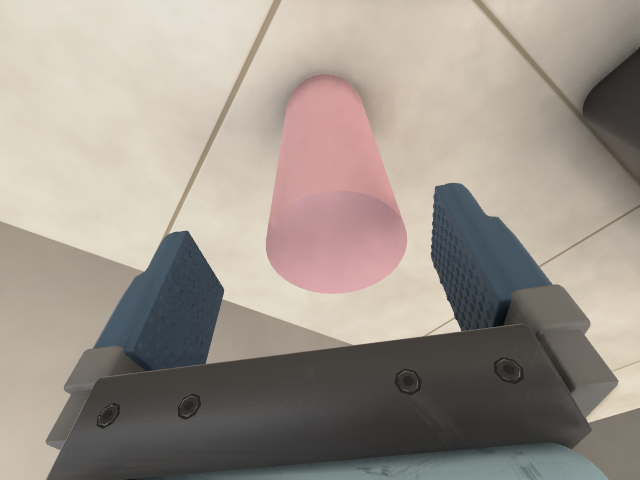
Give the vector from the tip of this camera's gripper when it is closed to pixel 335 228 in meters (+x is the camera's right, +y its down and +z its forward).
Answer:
(0.009, -0.007, 0.020)

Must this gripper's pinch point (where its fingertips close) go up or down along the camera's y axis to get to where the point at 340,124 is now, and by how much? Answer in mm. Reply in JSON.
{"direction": "up", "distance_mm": 72}

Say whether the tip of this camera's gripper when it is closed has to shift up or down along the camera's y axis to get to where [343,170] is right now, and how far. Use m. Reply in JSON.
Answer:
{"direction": "up", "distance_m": 0.035}

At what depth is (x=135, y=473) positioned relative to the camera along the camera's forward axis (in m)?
0.056

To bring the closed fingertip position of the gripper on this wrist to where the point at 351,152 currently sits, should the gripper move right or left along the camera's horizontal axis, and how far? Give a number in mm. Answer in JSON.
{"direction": "right", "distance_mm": 18}

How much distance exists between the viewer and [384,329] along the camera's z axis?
543 millimetres

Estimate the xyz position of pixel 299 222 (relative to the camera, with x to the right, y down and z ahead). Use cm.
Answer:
(-1.0, -0.8, 14.9)

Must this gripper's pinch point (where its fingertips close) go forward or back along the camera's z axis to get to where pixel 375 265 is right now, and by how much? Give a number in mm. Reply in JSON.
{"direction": "forward", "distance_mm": 39}

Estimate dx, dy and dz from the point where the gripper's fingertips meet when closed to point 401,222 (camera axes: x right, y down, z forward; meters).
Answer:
(0.041, -0.010, 0.019)

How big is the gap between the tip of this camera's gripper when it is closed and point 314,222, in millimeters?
20

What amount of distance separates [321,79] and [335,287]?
0.178m

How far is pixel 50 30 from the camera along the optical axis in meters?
0.245

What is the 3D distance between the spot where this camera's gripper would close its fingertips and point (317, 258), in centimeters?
3.5

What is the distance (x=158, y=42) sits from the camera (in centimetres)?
25.2

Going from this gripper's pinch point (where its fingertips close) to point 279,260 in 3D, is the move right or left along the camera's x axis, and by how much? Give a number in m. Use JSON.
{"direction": "left", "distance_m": 0.020}

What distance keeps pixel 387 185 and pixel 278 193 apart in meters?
0.057

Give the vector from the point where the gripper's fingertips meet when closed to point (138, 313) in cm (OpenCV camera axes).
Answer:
(-5.3, 2.0, -3.7)

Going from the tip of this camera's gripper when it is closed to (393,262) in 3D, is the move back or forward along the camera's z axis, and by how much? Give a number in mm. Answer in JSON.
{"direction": "forward", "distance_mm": 37}

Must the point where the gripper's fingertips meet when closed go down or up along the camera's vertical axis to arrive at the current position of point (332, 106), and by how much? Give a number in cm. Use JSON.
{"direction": "up", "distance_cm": 9.2}
